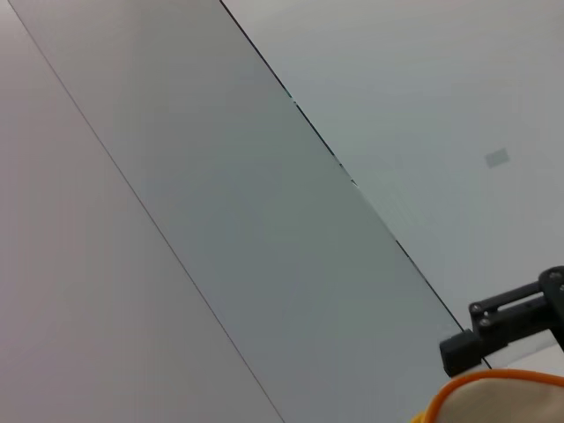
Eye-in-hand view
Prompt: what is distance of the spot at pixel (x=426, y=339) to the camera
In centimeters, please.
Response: From where the picture was taken, the spot at pixel (x=426, y=339) is about 79.7 centimeters away.

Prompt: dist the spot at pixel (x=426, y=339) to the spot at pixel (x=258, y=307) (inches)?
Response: The spot at pixel (x=426, y=339) and the spot at pixel (x=258, y=307) are 12.2 inches apart.

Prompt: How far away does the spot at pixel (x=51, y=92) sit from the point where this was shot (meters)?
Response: From where the picture was taken, the spot at pixel (x=51, y=92) is about 0.598 meters away.

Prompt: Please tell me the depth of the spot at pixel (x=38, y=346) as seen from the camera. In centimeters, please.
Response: In this image, the depth of the spot at pixel (x=38, y=346) is roughly 44.7 centimeters.

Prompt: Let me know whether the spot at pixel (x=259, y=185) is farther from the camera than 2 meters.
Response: No

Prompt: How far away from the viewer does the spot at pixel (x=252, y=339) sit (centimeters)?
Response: From the lens, the spot at pixel (x=252, y=339) is about 59.2 centimeters away.

